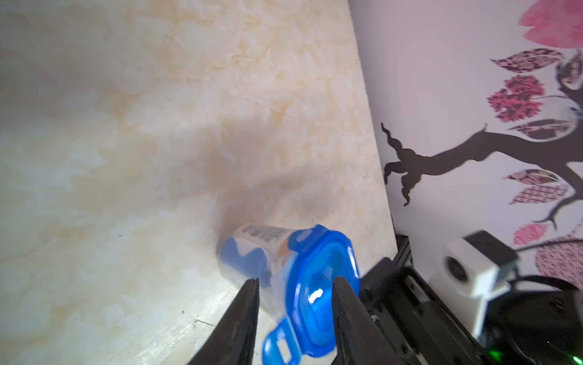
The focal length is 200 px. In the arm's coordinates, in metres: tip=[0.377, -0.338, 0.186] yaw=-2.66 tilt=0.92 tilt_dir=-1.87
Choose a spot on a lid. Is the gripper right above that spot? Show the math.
Lid: at (325, 260)
Spot straight below the gripper: (185, 240)
Error right in the picture ≈ 0.068 m
Error up in the picture ≈ -0.006 m
Picture right, in the arm's axes = (cos(yaw), sin(yaw)) = (cos(-2.66), sin(-2.66)) = (-0.886, -0.463)
Picture up, in the arm's axes = (-sin(yaw), cos(yaw)) = (0.463, -0.886)
Move = error right * picture right + error up * picture up = 0.068 * (-0.886, -0.463) + (-0.006) * (0.463, -0.886) = (-0.063, -0.026) m
New position = tip + move = (0.377, -0.338) + (-0.063, -0.026) = (0.314, -0.364) m
Length of the move = sqrt((-0.063)^2 + (-0.026)^2) = 0.068 m
Lined up (within 0.02 m)? 0.068 >= 0.02, so no
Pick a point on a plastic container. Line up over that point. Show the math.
Plastic container: at (296, 261)
Spot straight below the gripper: (185, 240)
Error right in the picture ≈ 0.040 m
Error up in the picture ≈ -0.003 m
Picture right, in the arm's axes = (cos(yaw), sin(yaw)) = (cos(-2.66), sin(-2.66)) = (-0.886, -0.463)
Picture up, in the arm's axes = (-sin(yaw), cos(yaw)) = (0.463, -0.886)
Move = error right * picture right + error up * picture up = 0.040 * (-0.886, -0.463) + (-0.003) * (0.463, -0.886) = (-0.037, -0.016) m
New position = tip + move = (0.377, -0.338) + (-0.037, -0.016) = (0.340, -0.354) m
Length of the move = sqrt((-0.037)^2 + (-0.016)^2) = 0.040 m
Already lined up (within 0.02 m)? 0.040 >= 0.02, so no
